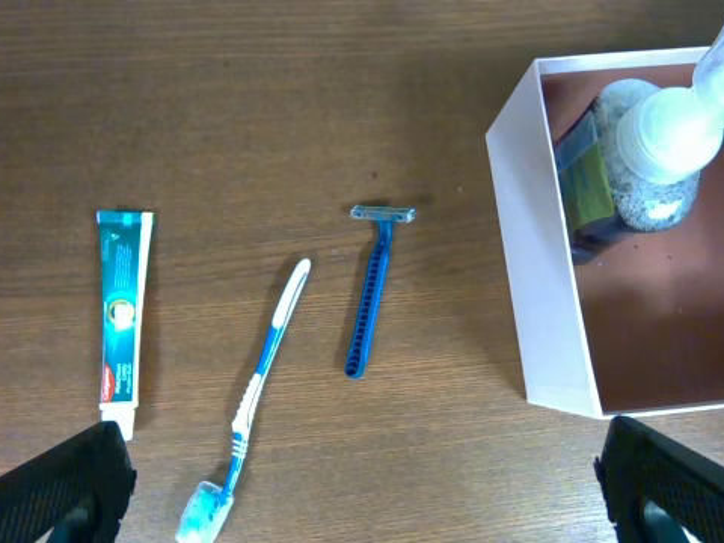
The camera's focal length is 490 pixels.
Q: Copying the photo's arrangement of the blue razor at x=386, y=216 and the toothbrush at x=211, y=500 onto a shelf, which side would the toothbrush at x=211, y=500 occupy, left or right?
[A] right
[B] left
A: [B] left
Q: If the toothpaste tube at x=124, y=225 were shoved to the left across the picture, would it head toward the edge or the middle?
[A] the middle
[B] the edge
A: [B] the edge
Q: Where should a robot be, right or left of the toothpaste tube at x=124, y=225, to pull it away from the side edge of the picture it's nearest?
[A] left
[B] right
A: [B] right
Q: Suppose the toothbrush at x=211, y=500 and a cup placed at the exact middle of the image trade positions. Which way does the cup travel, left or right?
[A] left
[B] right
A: [A] left
